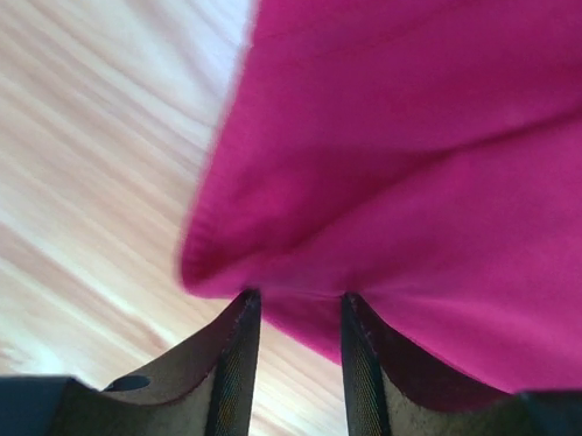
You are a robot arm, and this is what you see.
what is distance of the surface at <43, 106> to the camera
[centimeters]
14.0cm.
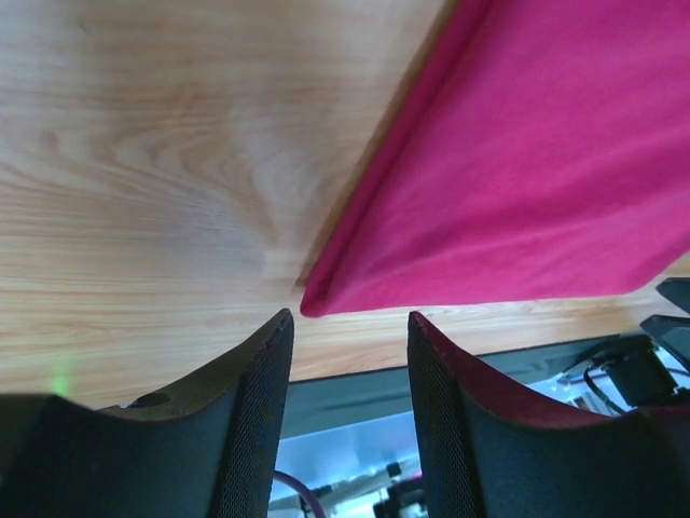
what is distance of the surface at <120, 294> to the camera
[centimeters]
14.1cm.
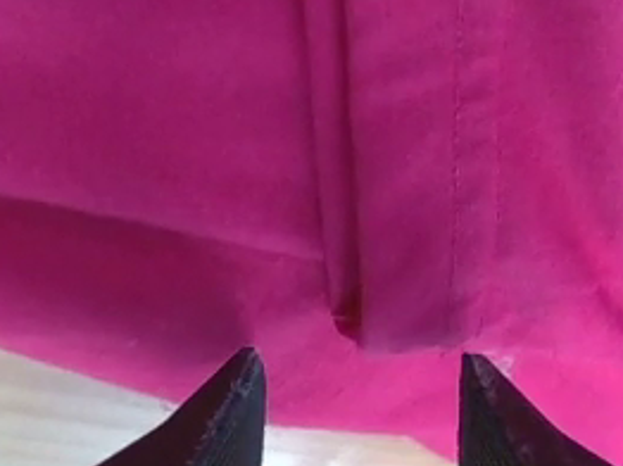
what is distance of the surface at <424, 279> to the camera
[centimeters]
15.5cm.
